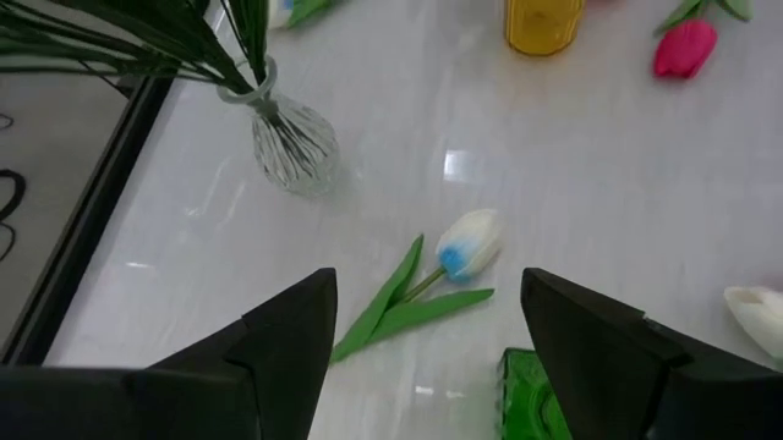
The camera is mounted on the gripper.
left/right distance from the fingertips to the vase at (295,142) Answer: It's 7.9 centimetres to the left.
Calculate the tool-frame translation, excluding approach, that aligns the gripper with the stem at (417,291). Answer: It's 0.4 centimetres to the right and 7.6 centimetres down.
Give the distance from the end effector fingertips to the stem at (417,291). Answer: About 15.5 centimetres.
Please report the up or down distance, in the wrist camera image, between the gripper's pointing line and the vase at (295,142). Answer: Around 1.6 centimetres up, I think.
